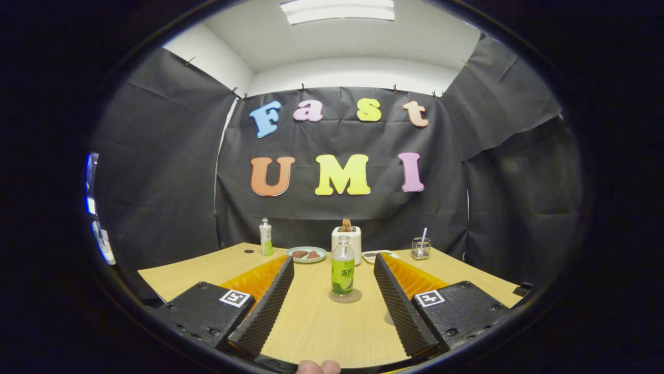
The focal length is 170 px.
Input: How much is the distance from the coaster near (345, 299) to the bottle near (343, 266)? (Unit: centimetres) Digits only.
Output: 11.6
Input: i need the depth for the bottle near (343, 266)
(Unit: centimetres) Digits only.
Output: 37.8
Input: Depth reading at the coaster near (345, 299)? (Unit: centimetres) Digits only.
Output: 34.8
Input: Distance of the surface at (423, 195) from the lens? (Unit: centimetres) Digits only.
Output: 100.2
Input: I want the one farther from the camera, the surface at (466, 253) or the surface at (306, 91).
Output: surface at (306, 91)
